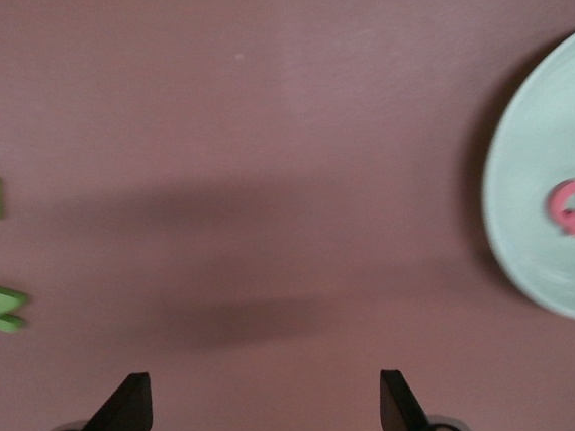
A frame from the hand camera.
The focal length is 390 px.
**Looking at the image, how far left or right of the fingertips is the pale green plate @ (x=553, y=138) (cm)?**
right: 18.5 centimeters

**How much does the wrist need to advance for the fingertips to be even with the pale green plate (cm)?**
around 10.5 centimeters

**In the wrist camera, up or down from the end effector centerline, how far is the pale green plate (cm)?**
up: 11.3 centimeters

